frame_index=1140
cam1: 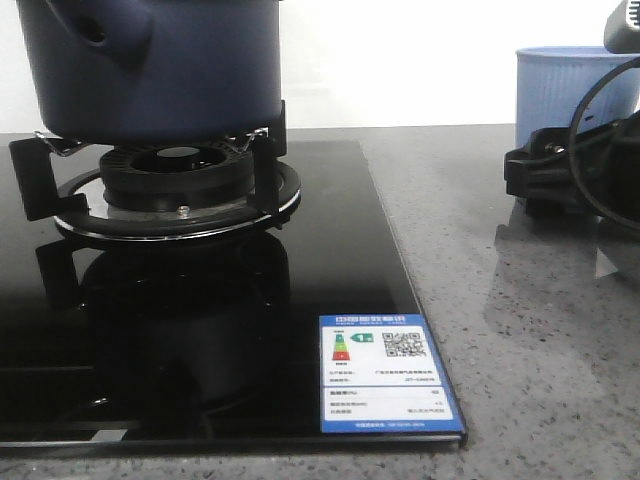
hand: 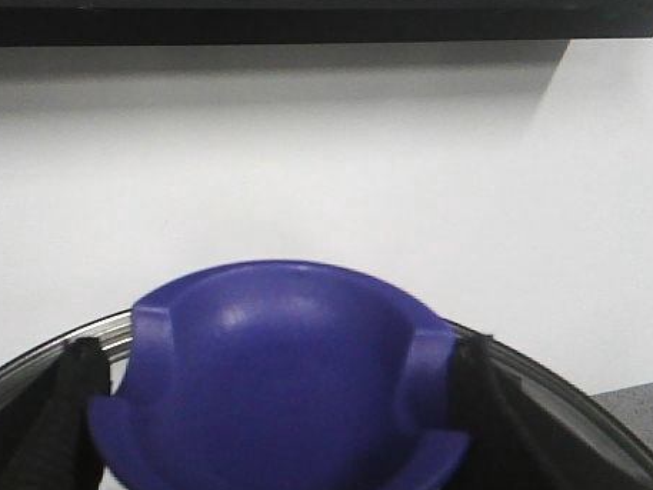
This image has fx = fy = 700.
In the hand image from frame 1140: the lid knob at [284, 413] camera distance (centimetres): 12.2
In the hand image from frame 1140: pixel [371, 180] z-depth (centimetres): 45.0
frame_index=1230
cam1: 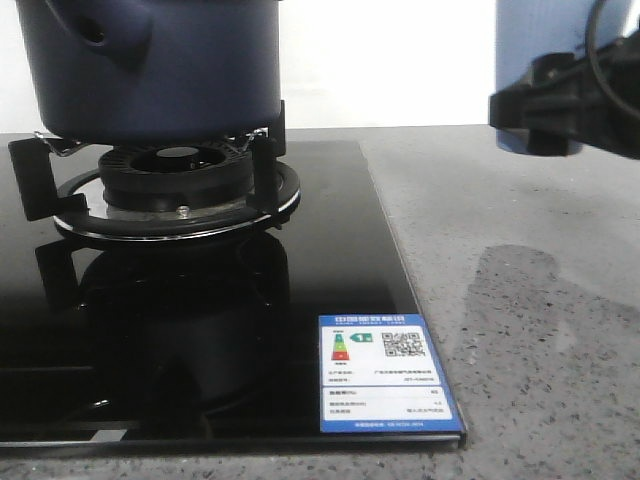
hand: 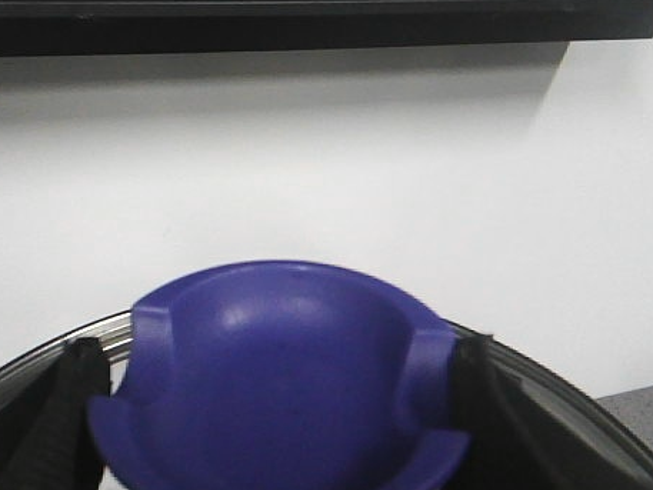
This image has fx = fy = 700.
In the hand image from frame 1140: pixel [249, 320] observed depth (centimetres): 13.1
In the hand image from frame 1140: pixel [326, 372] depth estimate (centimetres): 12.8
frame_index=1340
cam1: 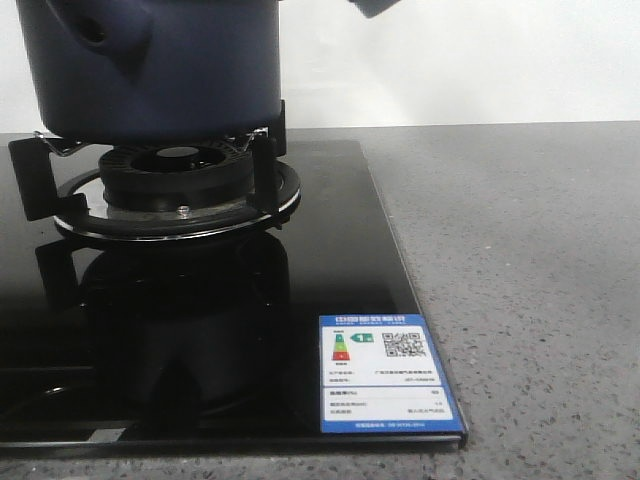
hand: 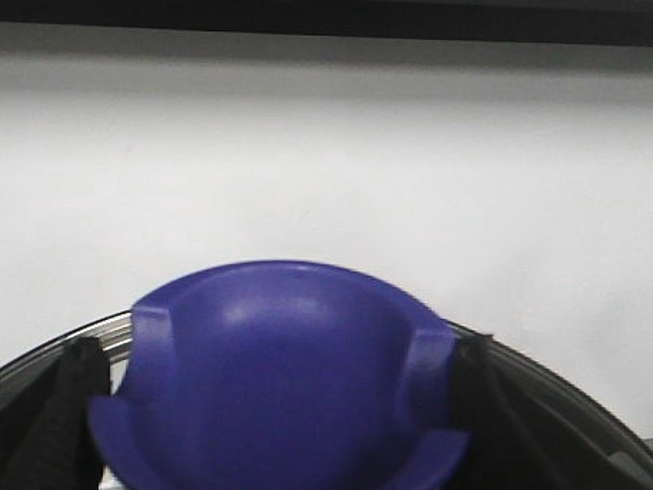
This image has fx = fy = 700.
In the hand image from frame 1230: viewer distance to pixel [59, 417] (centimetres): 8.7
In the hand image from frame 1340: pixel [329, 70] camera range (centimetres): 38.0
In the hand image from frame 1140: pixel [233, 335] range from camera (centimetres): 12.9
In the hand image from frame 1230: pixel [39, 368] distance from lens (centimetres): 15.8
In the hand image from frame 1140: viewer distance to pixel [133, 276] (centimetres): 41.2
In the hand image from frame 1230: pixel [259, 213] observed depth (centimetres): 42.6
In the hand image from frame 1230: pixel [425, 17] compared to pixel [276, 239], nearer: pixel [425, 17]
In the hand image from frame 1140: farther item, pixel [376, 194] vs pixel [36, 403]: pixel [376, 194]
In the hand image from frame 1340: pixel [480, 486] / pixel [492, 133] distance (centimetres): 34.8
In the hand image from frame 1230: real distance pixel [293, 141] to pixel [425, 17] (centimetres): 11.1
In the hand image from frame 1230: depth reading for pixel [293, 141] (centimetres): 41.7
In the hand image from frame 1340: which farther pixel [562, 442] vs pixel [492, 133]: pixel [492, 133]
